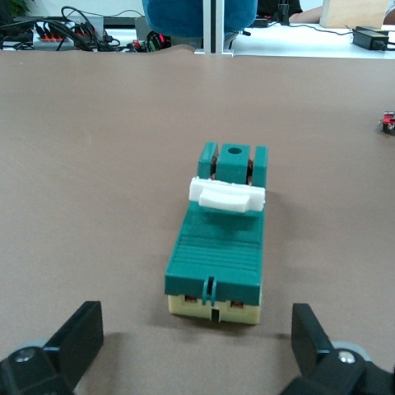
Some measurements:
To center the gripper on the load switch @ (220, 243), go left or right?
right
